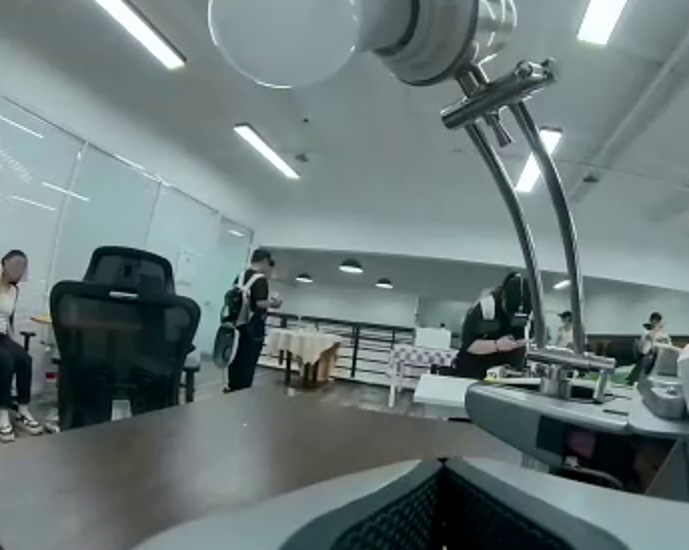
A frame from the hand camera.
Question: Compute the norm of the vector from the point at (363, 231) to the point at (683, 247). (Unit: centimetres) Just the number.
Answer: 546.9

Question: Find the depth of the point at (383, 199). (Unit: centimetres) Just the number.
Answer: 482.1

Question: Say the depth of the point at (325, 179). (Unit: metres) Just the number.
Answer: 5.135

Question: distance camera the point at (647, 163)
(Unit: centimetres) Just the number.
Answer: 239.8

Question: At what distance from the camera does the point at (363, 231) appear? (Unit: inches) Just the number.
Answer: 192.5

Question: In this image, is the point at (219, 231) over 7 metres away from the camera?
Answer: no

